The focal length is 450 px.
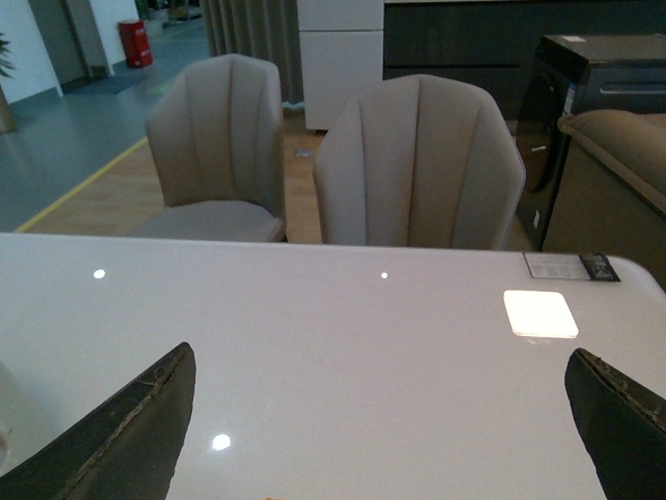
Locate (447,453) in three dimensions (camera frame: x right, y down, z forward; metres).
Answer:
(0.119, 0.212, 0.459)

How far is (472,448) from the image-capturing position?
0.462 m

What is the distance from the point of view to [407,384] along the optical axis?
0.542m

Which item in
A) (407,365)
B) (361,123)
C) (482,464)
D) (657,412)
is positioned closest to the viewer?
(657,412)

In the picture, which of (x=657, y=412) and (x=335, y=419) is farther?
(x=335, y=419)

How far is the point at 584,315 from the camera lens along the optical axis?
641 millimetres

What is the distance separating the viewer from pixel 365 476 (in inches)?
17.30

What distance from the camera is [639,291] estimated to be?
0.682 meters

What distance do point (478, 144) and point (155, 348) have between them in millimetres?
761

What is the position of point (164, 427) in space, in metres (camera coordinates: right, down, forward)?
(-0.032, 0.033, 0.084)

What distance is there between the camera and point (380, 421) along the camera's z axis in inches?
19.53

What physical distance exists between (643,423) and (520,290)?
0.668 meters

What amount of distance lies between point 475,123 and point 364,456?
30.26 inches

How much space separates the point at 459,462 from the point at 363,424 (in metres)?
0.108

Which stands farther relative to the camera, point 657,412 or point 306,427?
point 306,427

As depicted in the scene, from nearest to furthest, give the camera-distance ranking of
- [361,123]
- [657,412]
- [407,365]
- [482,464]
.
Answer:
1. [657,412]
2. [482,464]
3. [407,365]
4. [361,123]

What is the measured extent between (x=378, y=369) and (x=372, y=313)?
0.111 m

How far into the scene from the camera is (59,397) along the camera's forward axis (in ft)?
1.767

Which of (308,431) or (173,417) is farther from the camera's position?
(308,431)

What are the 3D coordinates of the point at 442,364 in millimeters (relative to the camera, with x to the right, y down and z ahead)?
(140, 147, 568)

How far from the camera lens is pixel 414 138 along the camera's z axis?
1.017 meters

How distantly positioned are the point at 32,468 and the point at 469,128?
102.9 cm

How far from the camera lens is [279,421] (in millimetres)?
501
